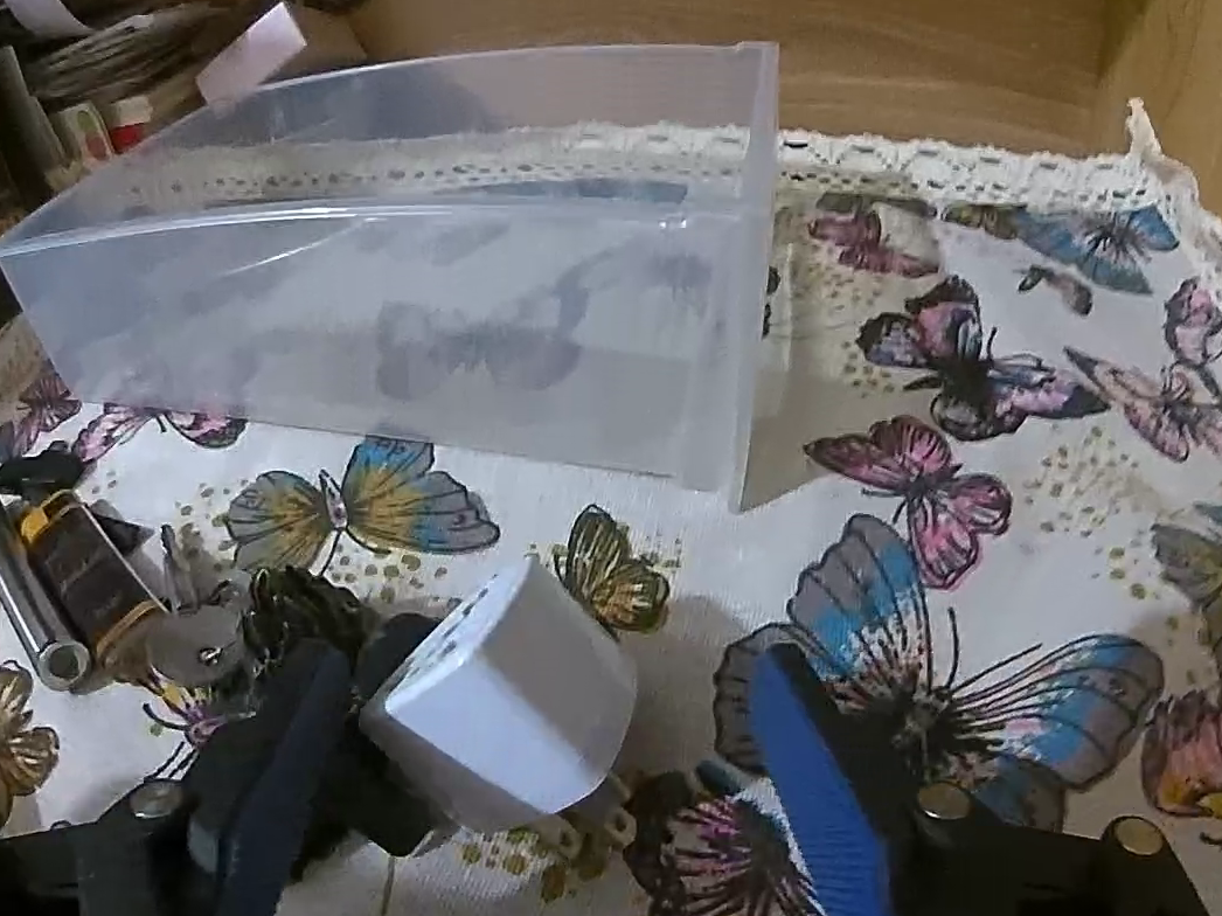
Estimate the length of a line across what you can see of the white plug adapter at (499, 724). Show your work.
True size ≈ 4.2 cm
Edge pixels: (419, 795), (605, 632)
Size in pixels = sqrt((605 - 419)^2 + (795 - 632)^2) = 247 px
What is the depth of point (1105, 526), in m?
0.143
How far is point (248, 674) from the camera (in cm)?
14.8
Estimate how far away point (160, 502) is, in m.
0.197
